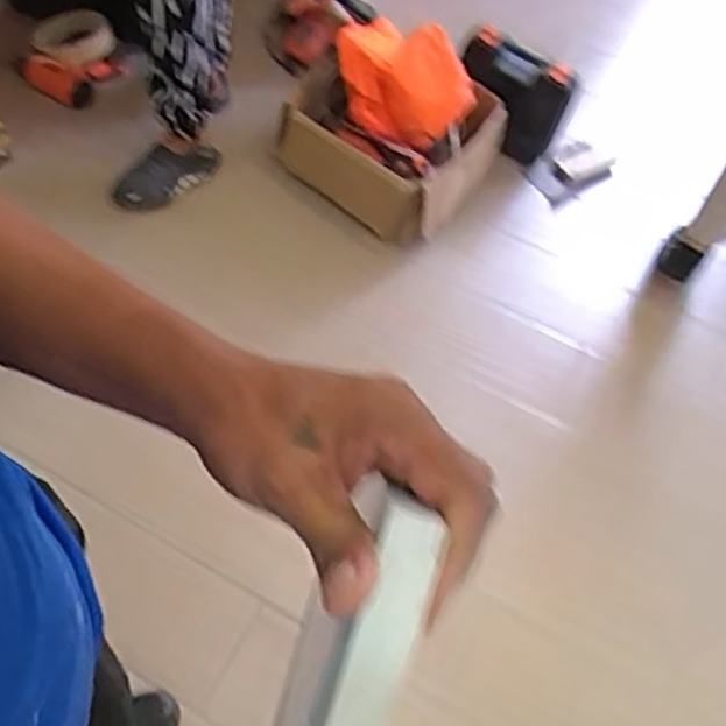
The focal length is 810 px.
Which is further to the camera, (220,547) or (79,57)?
(79,57)

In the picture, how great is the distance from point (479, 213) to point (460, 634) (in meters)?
0.91

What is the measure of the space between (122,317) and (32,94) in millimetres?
1798

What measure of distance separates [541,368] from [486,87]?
0.61m

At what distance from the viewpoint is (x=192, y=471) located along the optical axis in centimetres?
142.9

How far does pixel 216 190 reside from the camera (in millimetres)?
1960

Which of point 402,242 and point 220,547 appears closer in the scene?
point 220,547

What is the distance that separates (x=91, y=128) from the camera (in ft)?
6.09

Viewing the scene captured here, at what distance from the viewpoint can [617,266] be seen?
1825 mm

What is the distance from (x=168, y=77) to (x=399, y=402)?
1.45 meters

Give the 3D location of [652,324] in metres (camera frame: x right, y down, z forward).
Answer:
(0.596, -0.083, 1.740)

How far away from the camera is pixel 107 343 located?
0.35 meters

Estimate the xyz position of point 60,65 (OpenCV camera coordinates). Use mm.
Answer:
(-732, -718, 1867)

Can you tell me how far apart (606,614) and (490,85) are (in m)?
1.09

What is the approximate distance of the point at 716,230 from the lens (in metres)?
1.68

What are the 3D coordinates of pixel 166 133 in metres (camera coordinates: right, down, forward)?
(-0.433, -0.505, 1.729)

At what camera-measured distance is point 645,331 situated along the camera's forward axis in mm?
1727

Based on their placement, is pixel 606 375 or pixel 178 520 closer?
pixel 178 520

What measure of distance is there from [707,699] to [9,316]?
4.579 feet

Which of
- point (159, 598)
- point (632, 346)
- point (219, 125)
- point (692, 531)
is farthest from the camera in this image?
point (219, 125)

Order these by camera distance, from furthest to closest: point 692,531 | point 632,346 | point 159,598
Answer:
point 632,346
point 692,531
point 159,598

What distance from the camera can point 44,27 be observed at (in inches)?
74.55

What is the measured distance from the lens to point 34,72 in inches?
73.60
